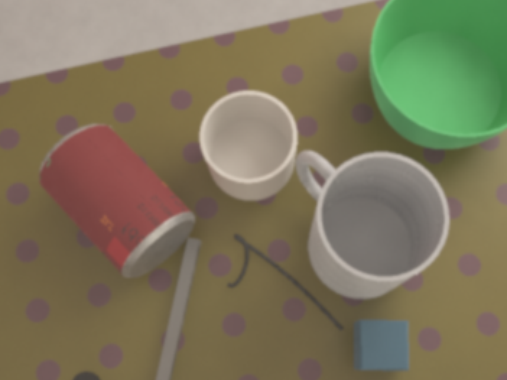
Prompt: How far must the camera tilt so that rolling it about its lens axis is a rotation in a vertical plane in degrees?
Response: around 74°

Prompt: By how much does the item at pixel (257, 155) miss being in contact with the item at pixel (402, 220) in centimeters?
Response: around 0.5 cm

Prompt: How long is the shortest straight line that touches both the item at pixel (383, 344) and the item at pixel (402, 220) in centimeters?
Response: around 2.1 cm

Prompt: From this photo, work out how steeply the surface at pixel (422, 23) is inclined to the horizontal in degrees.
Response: around 72°

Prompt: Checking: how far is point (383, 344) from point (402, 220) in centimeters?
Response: around 11.5 cm

